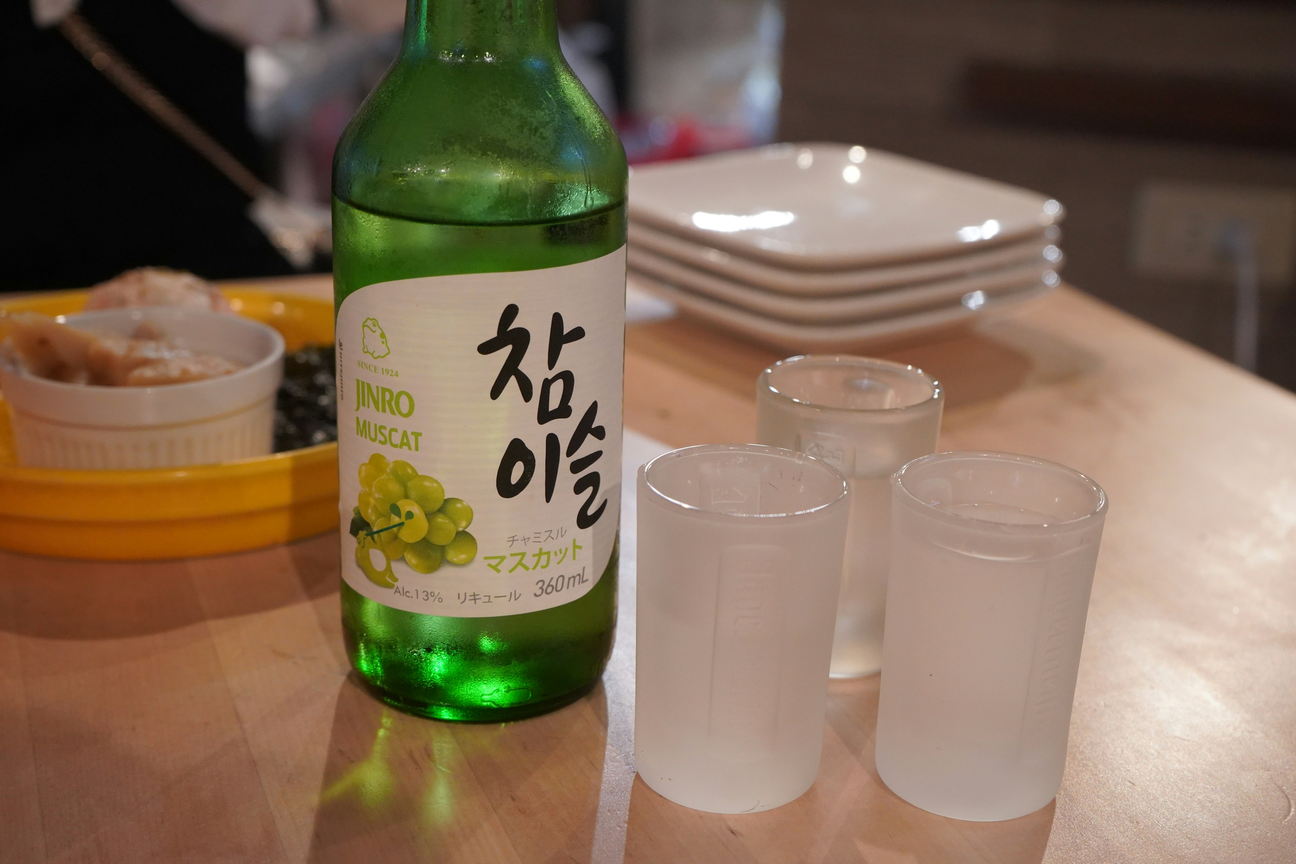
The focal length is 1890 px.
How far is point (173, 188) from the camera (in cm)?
88.1
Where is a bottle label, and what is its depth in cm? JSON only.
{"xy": [482, 438], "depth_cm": 39.6}
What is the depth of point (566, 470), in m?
0.404
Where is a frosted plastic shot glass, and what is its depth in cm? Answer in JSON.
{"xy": [734, 623], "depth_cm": 38.4}
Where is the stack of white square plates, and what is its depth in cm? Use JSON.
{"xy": [835, 245], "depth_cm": 65.4}
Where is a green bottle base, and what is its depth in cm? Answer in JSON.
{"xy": [482, 655], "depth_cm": 41.4}
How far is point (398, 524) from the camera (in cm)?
39.9
